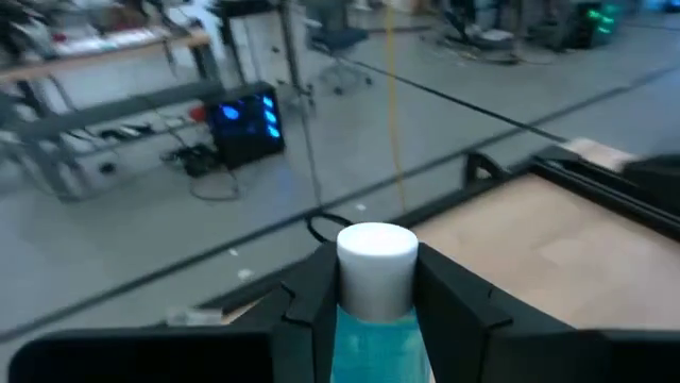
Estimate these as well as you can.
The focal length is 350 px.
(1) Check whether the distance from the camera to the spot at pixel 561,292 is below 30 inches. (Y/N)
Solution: Y
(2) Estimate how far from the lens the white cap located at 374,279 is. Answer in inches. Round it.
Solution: 4 inches
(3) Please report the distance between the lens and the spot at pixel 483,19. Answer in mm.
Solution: 4135 millimetres
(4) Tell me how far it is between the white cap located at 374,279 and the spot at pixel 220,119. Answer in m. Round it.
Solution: 2.35 metres
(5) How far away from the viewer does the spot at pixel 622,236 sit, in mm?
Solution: 446 millimetres
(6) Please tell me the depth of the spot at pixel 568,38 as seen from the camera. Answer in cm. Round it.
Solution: 377 centimetres
